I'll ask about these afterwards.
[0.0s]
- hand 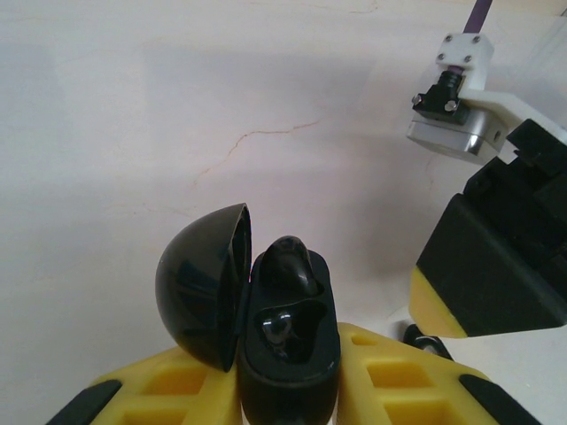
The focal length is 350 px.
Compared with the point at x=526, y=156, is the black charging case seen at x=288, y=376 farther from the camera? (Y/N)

N

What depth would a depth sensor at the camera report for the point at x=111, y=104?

264 millimetres

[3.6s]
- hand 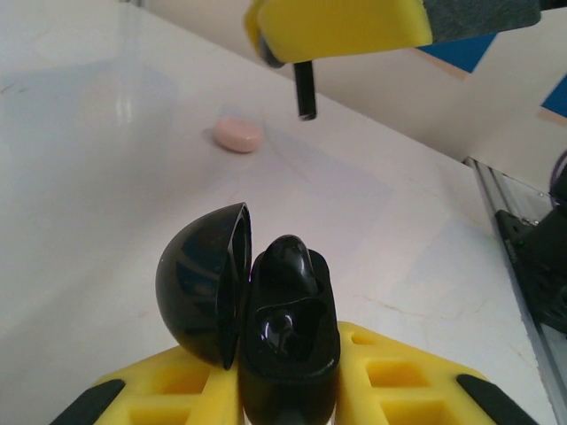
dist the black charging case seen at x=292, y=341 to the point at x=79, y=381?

124 millimetres

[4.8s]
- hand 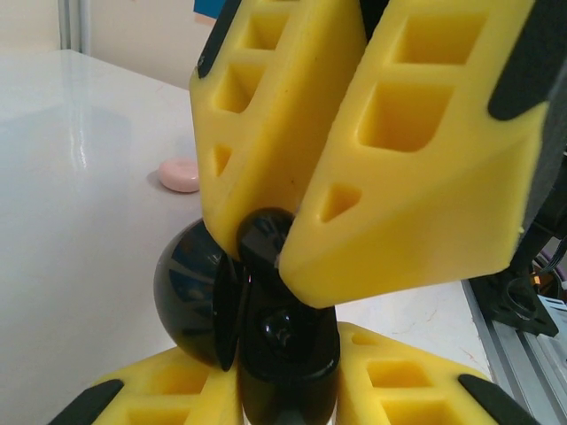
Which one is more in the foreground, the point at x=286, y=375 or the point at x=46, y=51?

the point at x=286, y=375

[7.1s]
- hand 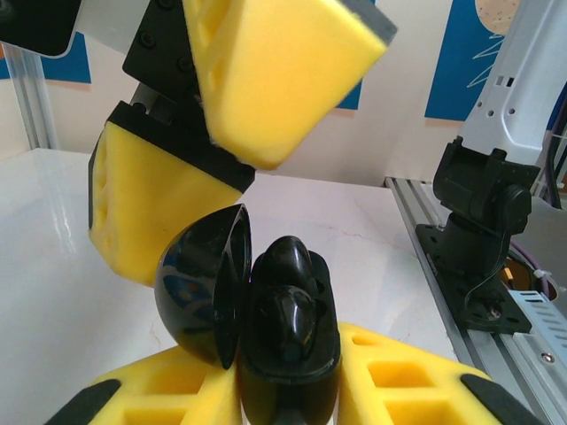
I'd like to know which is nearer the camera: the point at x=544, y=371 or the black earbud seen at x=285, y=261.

the black earbud seen at x=285, y=261

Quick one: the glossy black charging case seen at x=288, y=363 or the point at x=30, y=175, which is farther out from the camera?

the point at x=30, y=175

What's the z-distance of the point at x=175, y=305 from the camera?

65 millimetres

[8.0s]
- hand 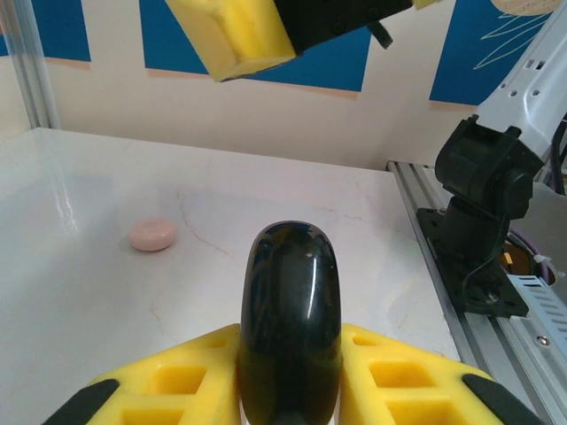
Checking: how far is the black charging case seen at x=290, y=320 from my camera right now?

61 millimetres

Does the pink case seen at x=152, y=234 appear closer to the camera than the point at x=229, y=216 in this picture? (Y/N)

Y

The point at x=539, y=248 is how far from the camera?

456 millimetres

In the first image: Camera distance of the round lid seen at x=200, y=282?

64 millimetres

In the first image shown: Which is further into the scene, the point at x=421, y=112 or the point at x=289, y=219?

the point at x=289, y=219

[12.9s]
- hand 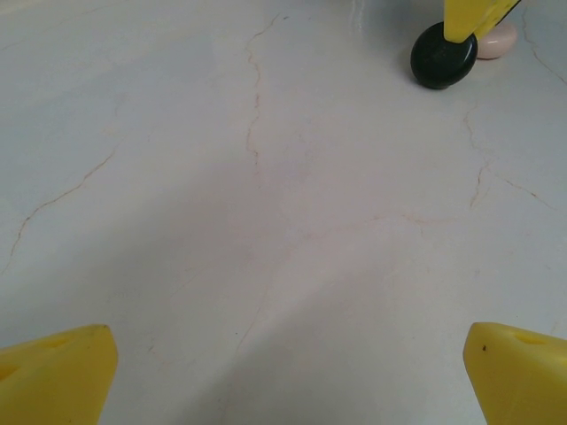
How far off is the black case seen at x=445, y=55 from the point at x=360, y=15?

135 millimetres

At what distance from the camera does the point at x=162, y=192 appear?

238 millimetres

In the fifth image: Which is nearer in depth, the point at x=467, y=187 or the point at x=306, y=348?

the point at x=306, y=348

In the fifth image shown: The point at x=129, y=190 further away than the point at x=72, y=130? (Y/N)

N

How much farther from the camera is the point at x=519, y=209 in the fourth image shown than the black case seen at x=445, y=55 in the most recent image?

64 millimetres

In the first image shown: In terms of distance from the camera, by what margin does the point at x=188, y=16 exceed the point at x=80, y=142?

127 millimetres

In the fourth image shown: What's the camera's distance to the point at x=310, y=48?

65 millimetres

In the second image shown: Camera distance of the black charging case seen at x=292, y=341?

73 millimetres

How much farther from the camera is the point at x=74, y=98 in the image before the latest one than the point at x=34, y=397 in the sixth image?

652 millimetres

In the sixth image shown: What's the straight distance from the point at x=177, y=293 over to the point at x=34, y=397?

133 millimetres

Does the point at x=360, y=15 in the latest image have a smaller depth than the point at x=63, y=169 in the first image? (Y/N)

N

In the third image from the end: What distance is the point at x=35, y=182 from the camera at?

556 millimetres

